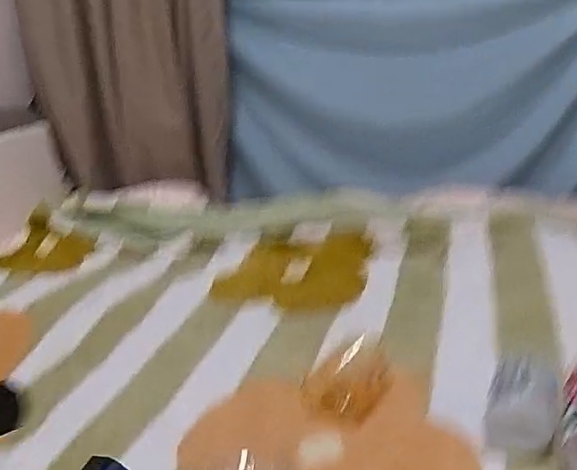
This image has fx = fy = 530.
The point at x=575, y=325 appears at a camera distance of 51 centimeters.
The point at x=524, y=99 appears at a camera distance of 119 centimeters.
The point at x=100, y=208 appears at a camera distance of 108 centimeters.
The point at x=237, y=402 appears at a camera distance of 50 centimeters.
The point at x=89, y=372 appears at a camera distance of 59 centimeters.
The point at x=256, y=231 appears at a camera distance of 95 centimeters.
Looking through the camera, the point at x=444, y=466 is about 36 centimeters away.
